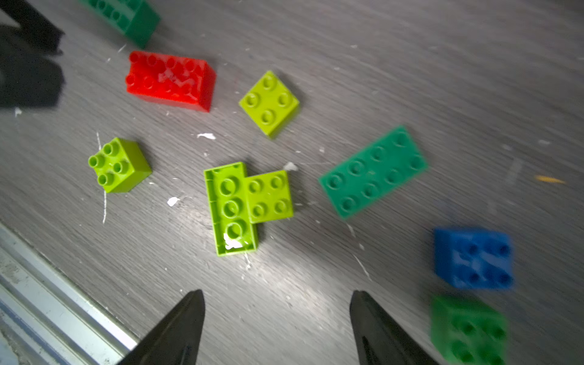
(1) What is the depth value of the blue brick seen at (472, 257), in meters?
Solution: 0.123
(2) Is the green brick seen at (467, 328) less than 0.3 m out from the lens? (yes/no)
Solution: yes
